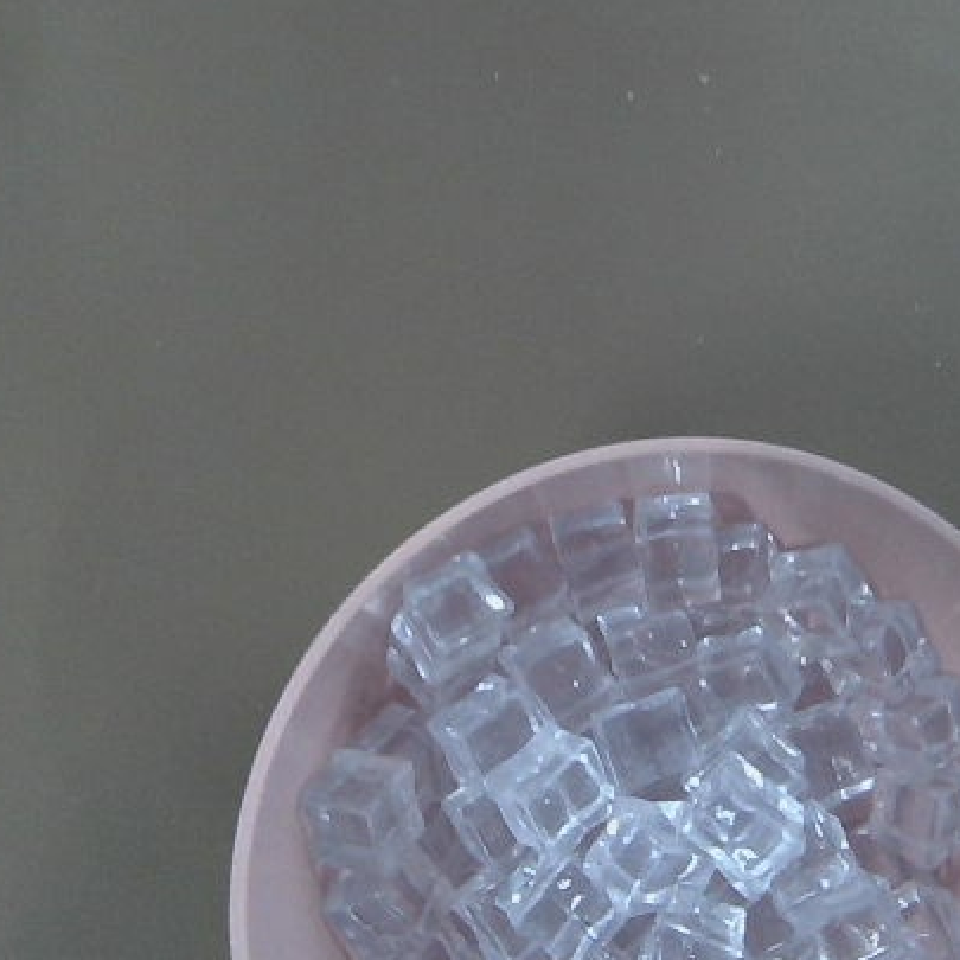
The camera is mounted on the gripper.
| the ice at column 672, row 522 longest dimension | 1 inch. |
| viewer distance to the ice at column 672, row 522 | 11 inches. |
